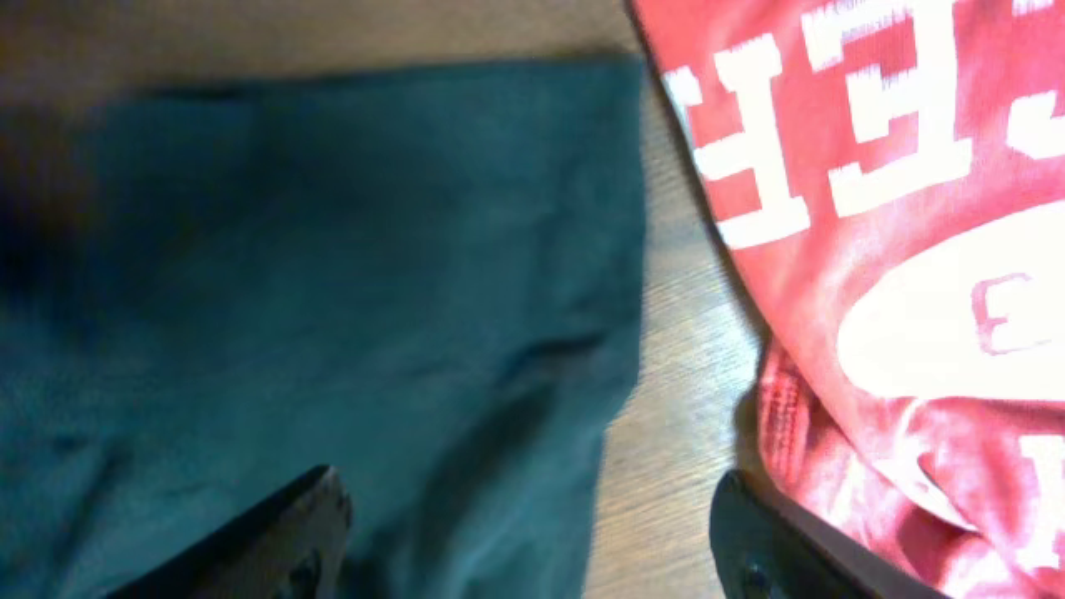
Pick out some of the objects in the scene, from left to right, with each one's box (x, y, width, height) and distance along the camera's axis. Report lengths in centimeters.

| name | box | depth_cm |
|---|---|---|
| dark green cloth | [0, 58, 644, 541] | 17.4 |
| red and white towel | [636, 0, 429, 597] | 14.2 |

